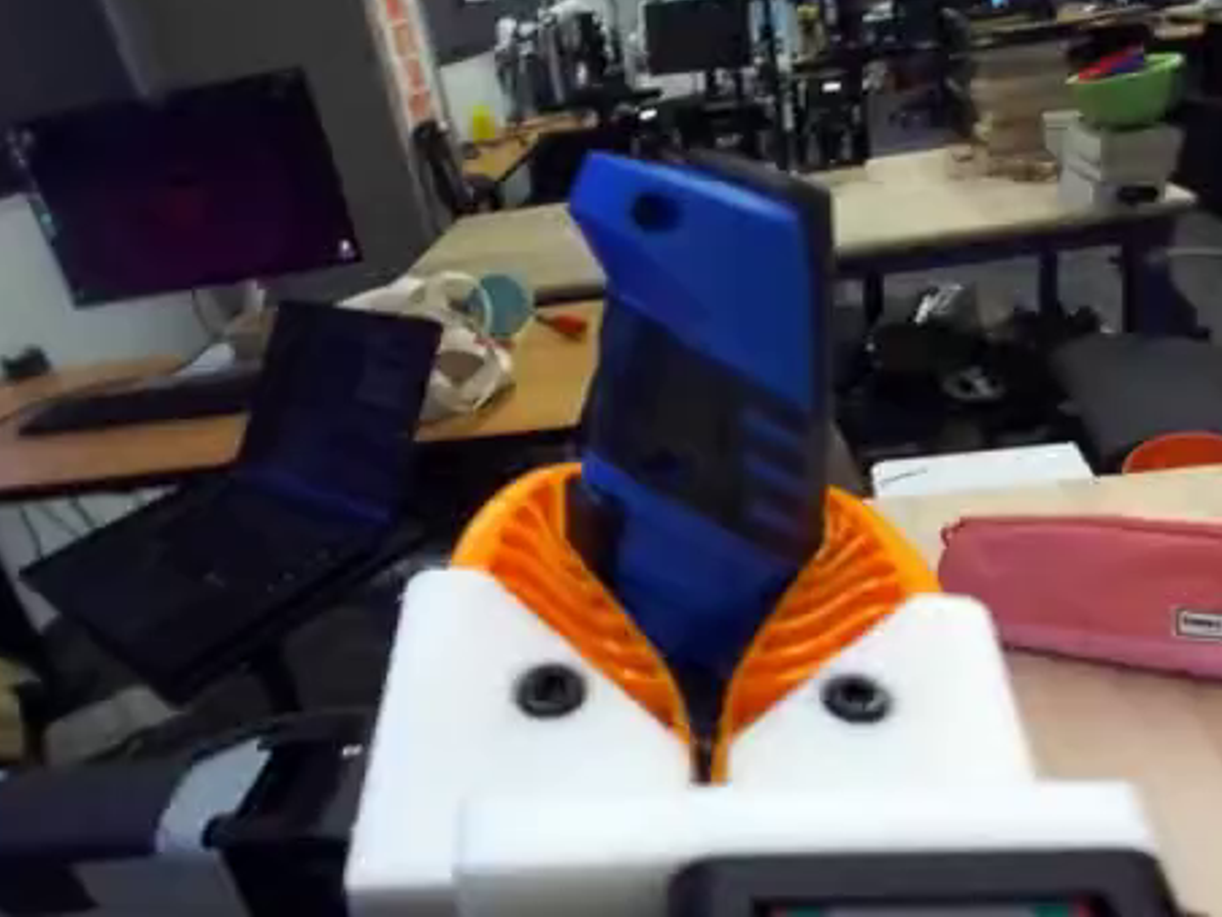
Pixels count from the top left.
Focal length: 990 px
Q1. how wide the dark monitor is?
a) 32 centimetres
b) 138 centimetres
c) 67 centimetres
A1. a) 32 centimetres

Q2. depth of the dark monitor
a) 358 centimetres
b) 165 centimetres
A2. b) 165 centimetres

